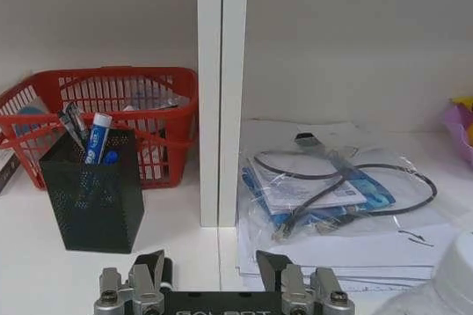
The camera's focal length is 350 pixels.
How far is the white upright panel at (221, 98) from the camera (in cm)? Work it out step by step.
True size ~ 3.8 cm
Edges: (199, 98), (242, 98)
Size in pixels = 242 - 199 = 43 px
Distance from the camera = focal length * true size / size in pixels = 350 * 3.8 / 43 = 30.9 cm
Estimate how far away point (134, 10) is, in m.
0.477
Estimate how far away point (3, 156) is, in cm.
49.0
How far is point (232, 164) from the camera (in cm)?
34.1
